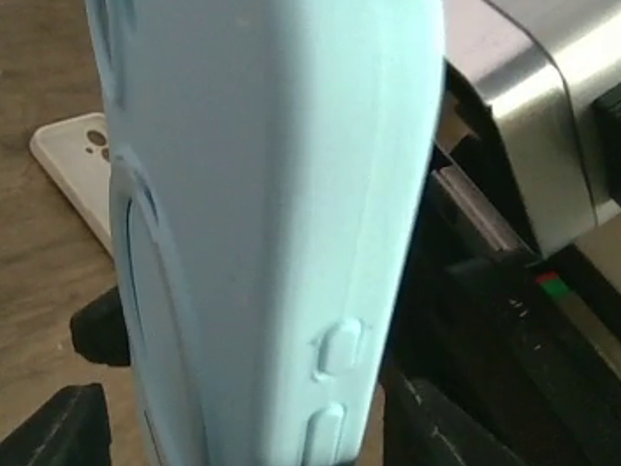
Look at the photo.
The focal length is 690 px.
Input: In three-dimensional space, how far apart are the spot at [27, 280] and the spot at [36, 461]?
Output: 35 centimetres
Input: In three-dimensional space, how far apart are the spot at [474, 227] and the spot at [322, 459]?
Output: 8 centimetres
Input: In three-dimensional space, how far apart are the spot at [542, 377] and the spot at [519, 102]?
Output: 6 centimetres
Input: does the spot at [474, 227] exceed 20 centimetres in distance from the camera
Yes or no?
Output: No
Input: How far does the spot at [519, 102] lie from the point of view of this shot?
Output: 8 centimetres
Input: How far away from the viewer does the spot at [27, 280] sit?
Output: 39 centimetres
